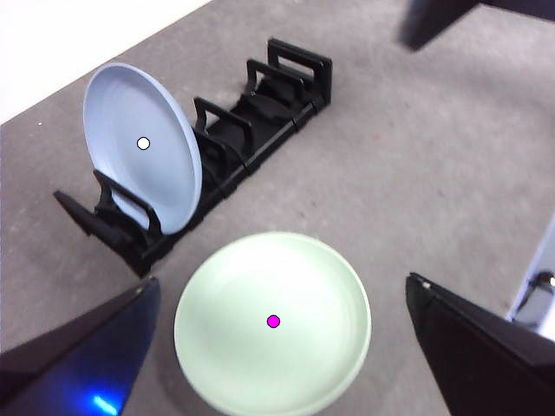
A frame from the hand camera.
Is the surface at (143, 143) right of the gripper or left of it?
left

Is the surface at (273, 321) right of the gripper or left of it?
left

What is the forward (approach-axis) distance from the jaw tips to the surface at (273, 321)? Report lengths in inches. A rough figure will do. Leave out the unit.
9

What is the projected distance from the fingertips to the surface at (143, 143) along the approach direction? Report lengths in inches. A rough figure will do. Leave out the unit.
14

